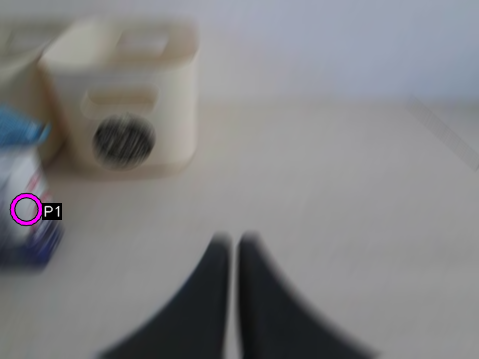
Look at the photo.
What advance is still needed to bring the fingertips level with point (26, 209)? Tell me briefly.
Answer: Around 18.4 centimetres forward.
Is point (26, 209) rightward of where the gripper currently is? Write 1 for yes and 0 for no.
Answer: 0
